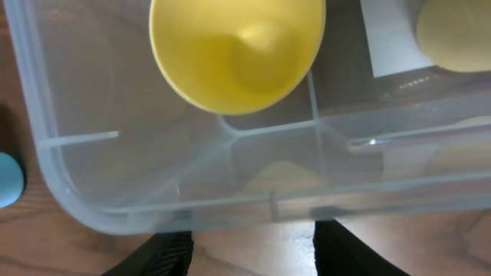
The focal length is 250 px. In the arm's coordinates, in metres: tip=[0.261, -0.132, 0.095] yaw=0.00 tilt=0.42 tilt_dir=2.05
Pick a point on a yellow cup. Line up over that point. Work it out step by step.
Yellow cup: at (246, 68)
Where the gripper would land: (272, 170)
Gap right in the image: about -0.017 m
Gap up in the image: about 0.075 m
Image right, in the arm's axes = (cos(yaw), sin(yaw)) = (cos(0.00), sin(0.00)) = (1.000, 0.000)
Image up, in the arm's axes = (-sin(yaw), cos(yaw)) = (0.000, 1.000)
Move = gap right * image right + gap up * image up = -0.017 * (1.000, 0.000) + 0.075 * (0.000, 1.000) = (-0.017, 0.075) m
Goal = tip + move = (0.261, -0.132) + (-0.017, 0.075) = (0.244, -0.057) m
Length of the move = sqrt((-0.017)^2 + 0.075^2) = 0.077 m
Already lined up (within 0.02 m)? 0.077 >= 0.02, so no
